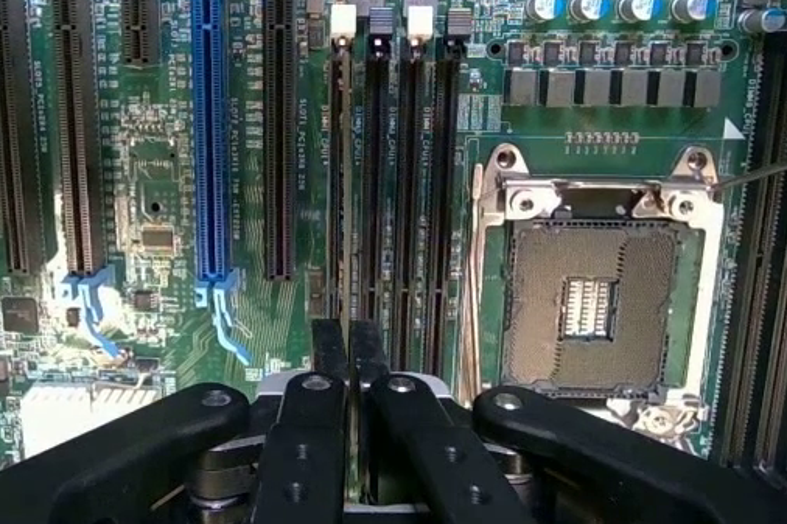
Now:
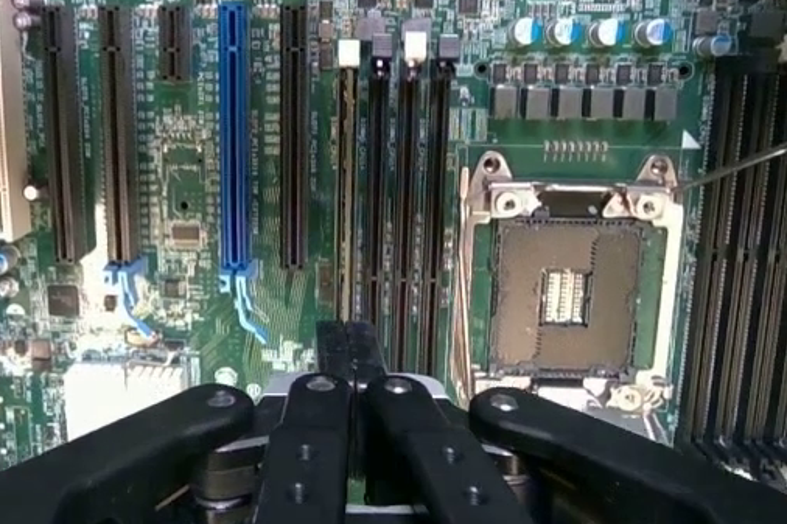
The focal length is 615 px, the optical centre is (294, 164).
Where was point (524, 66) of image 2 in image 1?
[545, 45]
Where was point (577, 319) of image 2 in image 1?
[601, 332]
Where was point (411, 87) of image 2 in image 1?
[414, 70]
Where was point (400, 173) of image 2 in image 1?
[401, 169]
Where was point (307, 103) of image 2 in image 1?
[294, 89]
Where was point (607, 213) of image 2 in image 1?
[637, 214]
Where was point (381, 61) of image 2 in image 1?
[380, 40]
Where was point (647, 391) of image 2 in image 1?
[678, 411]
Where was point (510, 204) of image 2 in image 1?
[527, 204]
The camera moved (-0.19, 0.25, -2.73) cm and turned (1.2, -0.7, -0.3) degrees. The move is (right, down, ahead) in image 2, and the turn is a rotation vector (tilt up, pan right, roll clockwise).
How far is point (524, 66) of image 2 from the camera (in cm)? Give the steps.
Same point in image 1: (545, 45)
Lens distortion: small
Corrected for the turn = (545, 45) rotated by (-1.2, 0.7, 0.3) degrees = (553, 59)
Shift in x = 553 - 524 = 29 px
Pixels from centre = 553 - 294 = 259 px
Depth = (focal length * move right - pixels from centre * move ahead) / shift = (615 * (-0.19) - 259 * (-2.73)) / 29 = (-116.85 - (-707.07)) / 29 = 590.22 / 29 = 20.4 cm
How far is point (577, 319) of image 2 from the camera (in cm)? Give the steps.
Same point in image 1: (601, 332)
Lens distortion: small
Corrected for the turn = (601, 332) rotated by (-1.2, 0.7, 0.3) degrees = (611, 349)
Shift in x = 611 - 577 = 34 px
Pixels from centre = 611 - 294 = 317 px
Depth = (focal length * move right - pixels from centre * move ahead) / shift = (615 * (-0.19) - 317 * (-2.73)) / 34 = (-116.85 - (-865.41)) / 34 = 748.56 / 34 = 22.0 cm
